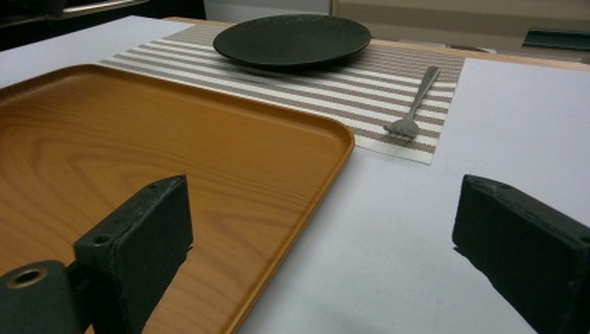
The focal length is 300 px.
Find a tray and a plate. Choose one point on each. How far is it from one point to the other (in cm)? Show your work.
Tray: at (105, 139), depth: about 25.8 cm
Plate: at (292, 38), depth: about 43.4 cm
Gap across the image: about 22.8 cm
Depth gap = 43.4 - 25.8 = 17.6 cm
Distance = sqrt(gap across the image^2 + depth gap^2) = sqrt(22.8^2 + 17.6^2) = 28.8 cm
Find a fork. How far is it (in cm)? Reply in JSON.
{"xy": [415, 105], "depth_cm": 28.4}
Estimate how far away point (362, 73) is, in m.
0.356
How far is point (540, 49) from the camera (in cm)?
116.4
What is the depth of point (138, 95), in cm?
32.4
